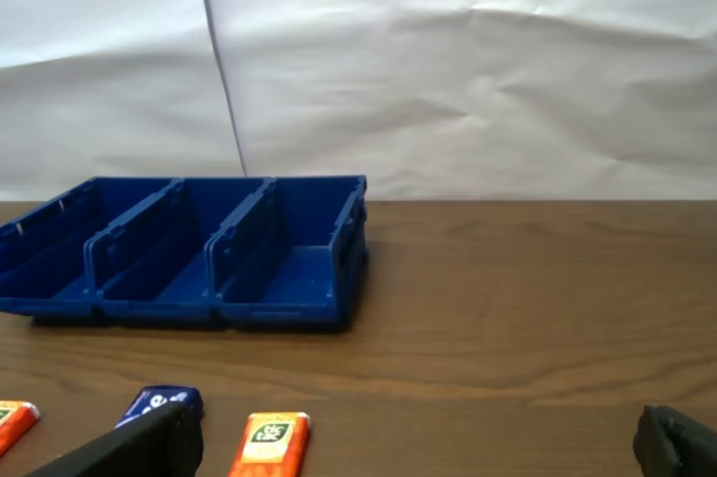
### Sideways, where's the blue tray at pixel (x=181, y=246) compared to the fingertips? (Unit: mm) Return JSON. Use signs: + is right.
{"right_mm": -247}

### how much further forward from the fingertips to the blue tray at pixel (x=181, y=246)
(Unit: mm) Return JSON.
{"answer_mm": 342}

